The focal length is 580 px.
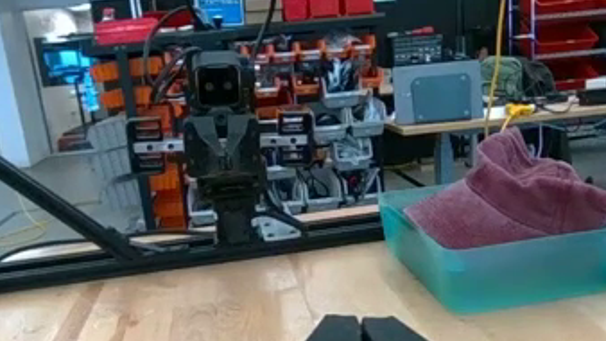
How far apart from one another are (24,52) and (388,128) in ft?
12.459

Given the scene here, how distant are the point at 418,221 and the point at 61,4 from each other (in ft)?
16.176

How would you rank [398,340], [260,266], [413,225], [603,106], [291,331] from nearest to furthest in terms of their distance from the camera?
1. [398,340]
2. [291,331]
3. [413,225]
4. [260,266]
5. [603,106]

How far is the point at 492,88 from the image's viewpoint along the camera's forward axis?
2.322 meters

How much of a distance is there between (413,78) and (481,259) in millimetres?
1870

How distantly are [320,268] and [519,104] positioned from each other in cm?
201.6

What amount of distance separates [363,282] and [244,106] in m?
0.233

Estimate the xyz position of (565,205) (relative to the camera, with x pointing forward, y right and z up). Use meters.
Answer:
(0.589, 0.264, -0.036)

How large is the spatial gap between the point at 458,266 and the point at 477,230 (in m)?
0.071

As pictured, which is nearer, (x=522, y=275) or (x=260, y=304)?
(x=522, y=275)

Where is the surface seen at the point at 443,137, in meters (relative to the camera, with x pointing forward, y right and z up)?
(2.470, 0.584, 0.132)

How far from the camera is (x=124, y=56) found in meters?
2.628

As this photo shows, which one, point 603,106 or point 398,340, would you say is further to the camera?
point 603,106

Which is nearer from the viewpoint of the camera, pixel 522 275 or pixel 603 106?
pixel 522 275

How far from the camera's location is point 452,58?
2438mm

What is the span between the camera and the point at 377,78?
2.395 metres

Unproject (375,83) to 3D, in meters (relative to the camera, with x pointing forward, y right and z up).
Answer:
(2.379, 0.287, 0.338)

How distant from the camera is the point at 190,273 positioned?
0.736 m

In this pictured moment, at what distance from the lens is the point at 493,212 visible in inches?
23.70

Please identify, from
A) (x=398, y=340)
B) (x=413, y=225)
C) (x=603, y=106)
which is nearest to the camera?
(x=398, y=340)

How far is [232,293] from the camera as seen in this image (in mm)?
660

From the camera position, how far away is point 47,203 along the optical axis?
723mm

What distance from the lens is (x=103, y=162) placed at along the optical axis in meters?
2.815
